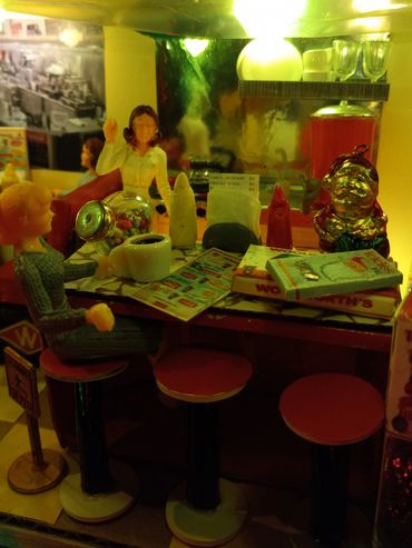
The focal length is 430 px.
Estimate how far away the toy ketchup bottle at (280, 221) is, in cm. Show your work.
Endpoints: (279, 185), (279, 248)
True span ≈ 3.9 cm
Apparent span = 248 − 185 = 63 px
Distance from the camera = focal length × true span / apparent span = 430 × 3.9 / 63 = 26.6 cm
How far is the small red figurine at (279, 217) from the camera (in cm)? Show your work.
Endpoints: (279, 185), (279, 248)
True span ≈ 3.9 cm
Apparent span = 248 − 185 = 63 px
Distance from the camera = focal length × true span / apparent span = 430 × 3.9 / 63 = 26.6 cm
